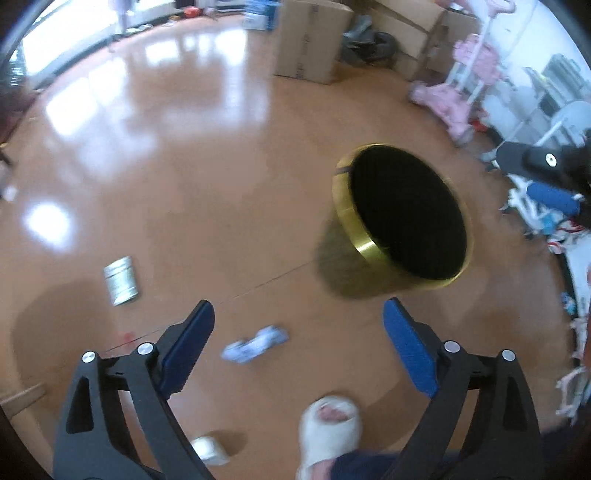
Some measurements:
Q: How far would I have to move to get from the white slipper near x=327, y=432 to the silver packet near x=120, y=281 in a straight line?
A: Approximately 524 mm.
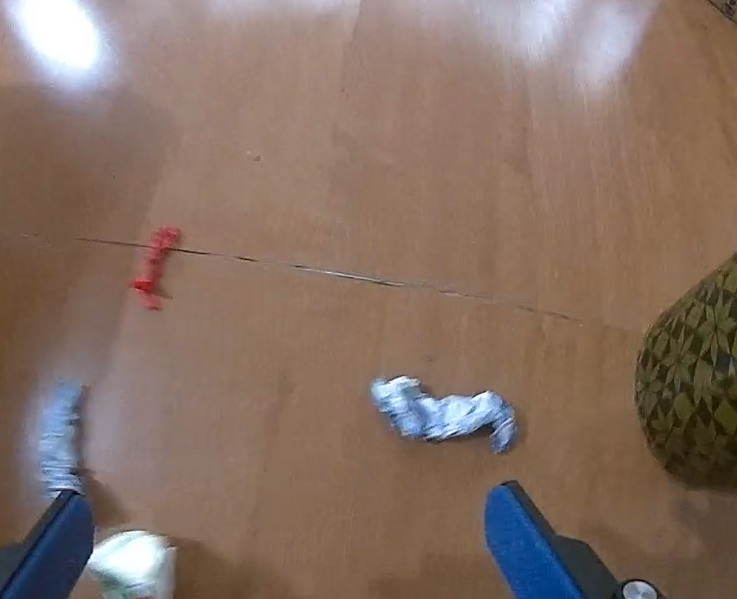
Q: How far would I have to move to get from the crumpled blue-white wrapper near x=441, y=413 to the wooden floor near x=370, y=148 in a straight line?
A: Approximately 260 mm.
